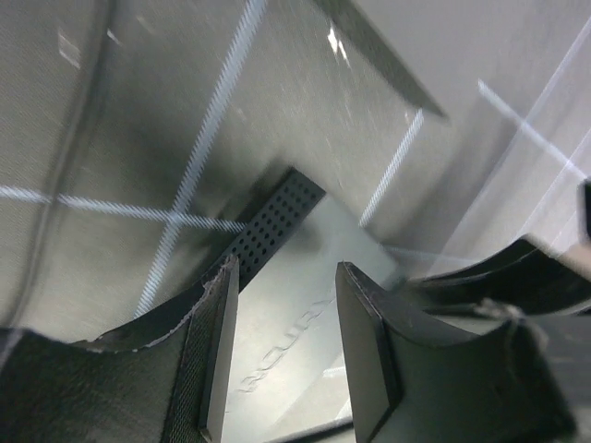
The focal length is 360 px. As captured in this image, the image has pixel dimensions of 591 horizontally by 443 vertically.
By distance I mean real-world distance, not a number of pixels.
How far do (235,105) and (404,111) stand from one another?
0.293 feet

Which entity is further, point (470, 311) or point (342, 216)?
point (470, 311)

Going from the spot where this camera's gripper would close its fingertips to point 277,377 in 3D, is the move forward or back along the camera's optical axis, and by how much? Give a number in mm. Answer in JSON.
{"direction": "forward", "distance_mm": 44}

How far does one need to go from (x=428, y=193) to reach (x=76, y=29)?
19.3 cm

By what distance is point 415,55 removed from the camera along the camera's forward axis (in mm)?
146

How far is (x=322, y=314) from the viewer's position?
186 mm

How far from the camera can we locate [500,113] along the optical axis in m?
0.223

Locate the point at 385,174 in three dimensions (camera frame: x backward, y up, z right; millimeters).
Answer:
(-195, 26, 48)

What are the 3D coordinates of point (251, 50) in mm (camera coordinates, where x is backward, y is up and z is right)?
(-128, 61, -16)

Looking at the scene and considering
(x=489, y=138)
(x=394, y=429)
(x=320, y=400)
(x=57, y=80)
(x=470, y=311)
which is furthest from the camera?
(x=320, y=400)

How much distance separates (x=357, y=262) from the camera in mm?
184

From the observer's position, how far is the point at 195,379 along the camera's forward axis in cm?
8.2

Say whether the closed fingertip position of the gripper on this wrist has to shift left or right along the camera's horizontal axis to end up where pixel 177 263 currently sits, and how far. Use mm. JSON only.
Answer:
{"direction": "left", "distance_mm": 47}

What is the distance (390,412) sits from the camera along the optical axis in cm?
7.3

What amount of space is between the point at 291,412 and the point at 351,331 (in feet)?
0.625

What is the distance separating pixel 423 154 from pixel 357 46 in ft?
0.262

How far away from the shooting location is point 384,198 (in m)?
0.205

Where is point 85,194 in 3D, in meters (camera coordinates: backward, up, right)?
(-0.123, 0.010, -0.072)

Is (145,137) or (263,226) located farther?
(263,226)

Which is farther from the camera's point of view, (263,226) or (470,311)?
(470,311)

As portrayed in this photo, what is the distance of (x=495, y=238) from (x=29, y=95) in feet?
1.059

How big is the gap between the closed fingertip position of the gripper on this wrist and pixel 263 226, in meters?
0.022

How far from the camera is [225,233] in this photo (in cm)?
16.0

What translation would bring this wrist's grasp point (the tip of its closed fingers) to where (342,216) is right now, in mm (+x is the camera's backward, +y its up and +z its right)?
(-14, 21, 24)

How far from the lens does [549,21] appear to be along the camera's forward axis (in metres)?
0.204

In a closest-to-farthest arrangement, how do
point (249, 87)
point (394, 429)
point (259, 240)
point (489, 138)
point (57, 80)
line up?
point (394, 429), point (57, 80), point (249, 87), point (259, 240), point (489, 138)
